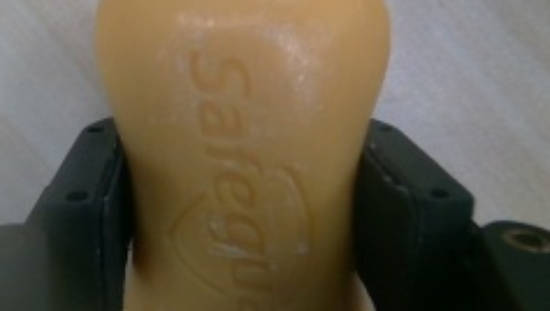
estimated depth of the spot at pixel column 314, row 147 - 7.6cm.
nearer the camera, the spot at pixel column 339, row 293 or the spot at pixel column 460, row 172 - The spot at pixel column 339, row 293.
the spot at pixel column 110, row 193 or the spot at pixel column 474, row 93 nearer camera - The spot at pixel column 110, row 193.
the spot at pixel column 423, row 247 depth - 7.5cm.
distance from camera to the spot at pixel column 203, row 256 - 7.9cm.
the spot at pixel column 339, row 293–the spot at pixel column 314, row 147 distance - 2.7cm.
